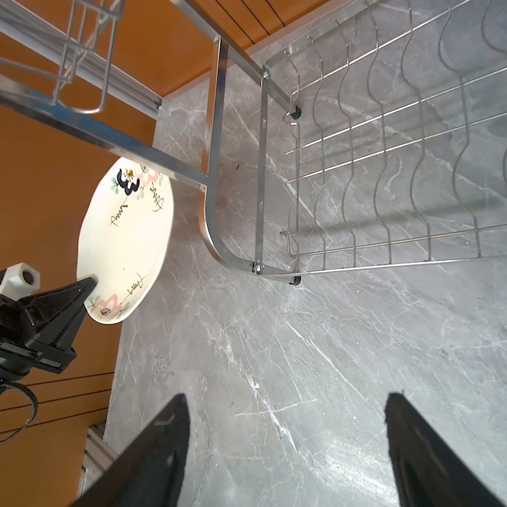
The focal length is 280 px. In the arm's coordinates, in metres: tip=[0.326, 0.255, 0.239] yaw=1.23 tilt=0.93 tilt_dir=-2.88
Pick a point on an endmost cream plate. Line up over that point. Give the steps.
Endmost cream plate: pixel (126, 227)
Going straight down, the gripper lands at: (427, 352)
Gap right in the image ≈ -0.314 m
Gap up in the image ≈ 0.141 m
Image right, in the arm's axes = (cos(yaw), sin(yaw)) = (cos(1.23), sin(1.23)) = (0.334, 0.942)
Image up, in the arm's axes = (-sin(yaw), cos(yaw)) = (-0.942, 0.334)
Move = gap right × image right + gap up × image up = -0.314 × (0.334, 0.942) + 0.141 × (-0.942, 0.334) = (-0.238, -0.249) m
Target = tip + move = (0.326, 0.255) + (-0.238, -0.249) = (0.088, 0.006) m
Distance to move = √((-0.238)² + (-0.249)²) = 0.344 m
Lined up before moving (within 0.02 m)? 0.344 ≥ 0.02, so no
